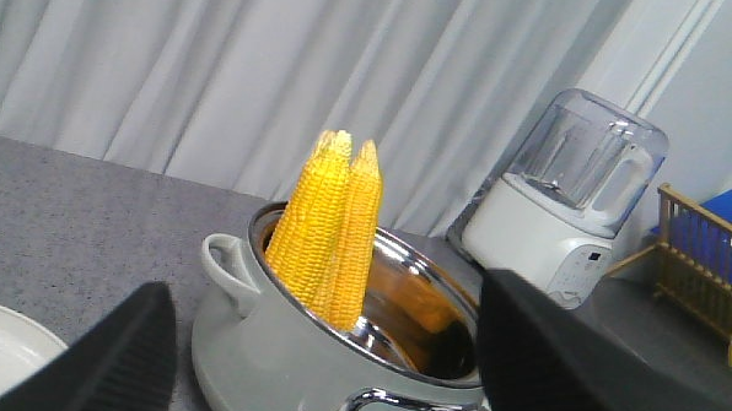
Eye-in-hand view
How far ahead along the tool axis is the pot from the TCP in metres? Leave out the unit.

0.216

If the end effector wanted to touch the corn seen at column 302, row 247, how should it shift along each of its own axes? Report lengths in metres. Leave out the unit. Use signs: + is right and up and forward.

-0.011, -0.161, 0.313

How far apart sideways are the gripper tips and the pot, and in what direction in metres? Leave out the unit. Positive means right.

0.036

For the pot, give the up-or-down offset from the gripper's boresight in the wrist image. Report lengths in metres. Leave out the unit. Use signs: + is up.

-0.224

